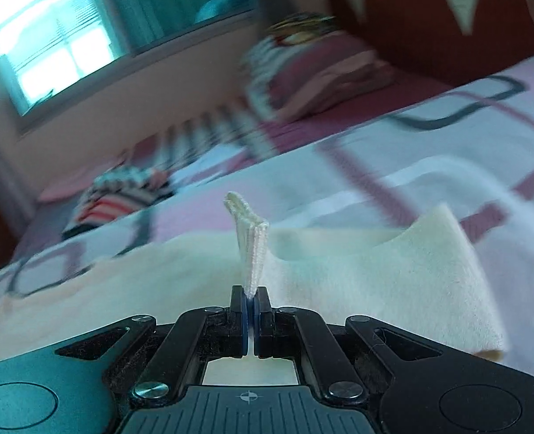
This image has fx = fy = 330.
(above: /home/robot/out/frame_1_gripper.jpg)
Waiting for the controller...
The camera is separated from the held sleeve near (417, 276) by 198 mm.
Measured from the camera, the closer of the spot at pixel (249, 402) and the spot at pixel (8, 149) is the spot at pixel (249, 402).
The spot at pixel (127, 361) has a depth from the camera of 66 mm.
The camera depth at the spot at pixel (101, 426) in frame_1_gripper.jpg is 42 mm.
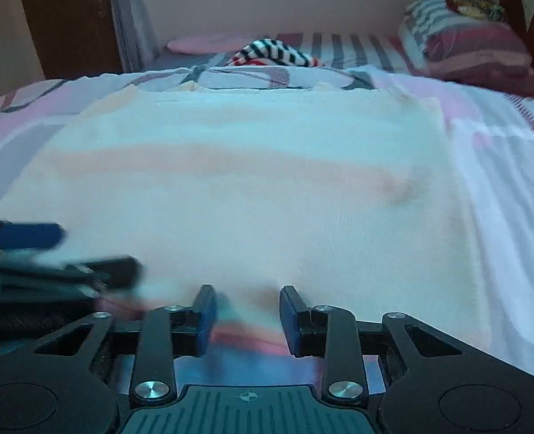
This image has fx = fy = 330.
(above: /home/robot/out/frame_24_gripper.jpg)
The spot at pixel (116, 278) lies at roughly 162 mm from the camera.
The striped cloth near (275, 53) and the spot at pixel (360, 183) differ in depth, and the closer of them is the spot at pixel (360, 183).
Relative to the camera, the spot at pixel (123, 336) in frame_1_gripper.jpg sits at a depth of 75 mm.
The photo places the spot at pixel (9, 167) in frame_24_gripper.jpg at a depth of 292 mm.
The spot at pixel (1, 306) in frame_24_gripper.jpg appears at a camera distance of 85 mm.
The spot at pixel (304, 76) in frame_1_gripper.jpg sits 1140 mm from the camera.
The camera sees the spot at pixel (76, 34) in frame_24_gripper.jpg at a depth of 1691 mm.
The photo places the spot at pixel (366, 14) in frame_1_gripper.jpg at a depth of 1264 mm.
